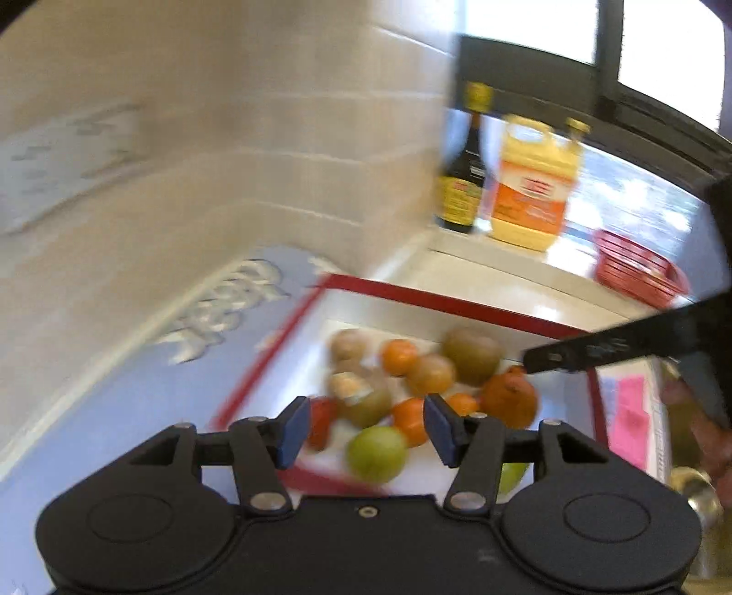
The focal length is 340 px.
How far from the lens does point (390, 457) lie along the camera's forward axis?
9.57 inches

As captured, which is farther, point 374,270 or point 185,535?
point 374,270

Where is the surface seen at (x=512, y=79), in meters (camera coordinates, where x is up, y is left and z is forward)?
(0.398, -0.247, 0.427)

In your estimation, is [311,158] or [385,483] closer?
[385,483]

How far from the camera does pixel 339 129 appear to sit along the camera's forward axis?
12.79 inches

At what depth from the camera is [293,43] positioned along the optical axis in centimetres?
27.8

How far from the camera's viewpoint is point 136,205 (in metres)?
0.30

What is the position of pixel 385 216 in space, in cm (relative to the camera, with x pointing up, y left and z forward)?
(13.0, -2.7, 42.7)

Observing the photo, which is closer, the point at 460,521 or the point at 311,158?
the point at 460,521

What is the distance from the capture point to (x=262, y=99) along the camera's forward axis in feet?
1.12

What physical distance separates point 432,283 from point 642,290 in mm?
383

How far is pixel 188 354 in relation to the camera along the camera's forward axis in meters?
0.35

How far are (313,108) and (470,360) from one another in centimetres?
31.7

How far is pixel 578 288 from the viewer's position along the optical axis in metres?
0.51

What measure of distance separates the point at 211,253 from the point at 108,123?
23.8 centimetres

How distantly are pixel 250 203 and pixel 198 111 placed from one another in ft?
0.53

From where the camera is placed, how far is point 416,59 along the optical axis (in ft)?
1.09

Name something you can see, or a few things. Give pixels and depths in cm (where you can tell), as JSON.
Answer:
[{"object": "pink cloth", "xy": [634, 416], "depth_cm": 28.0}, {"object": "red fruit", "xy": [320, 422]}, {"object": "green apple", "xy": [375, 454], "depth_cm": 24.1}]
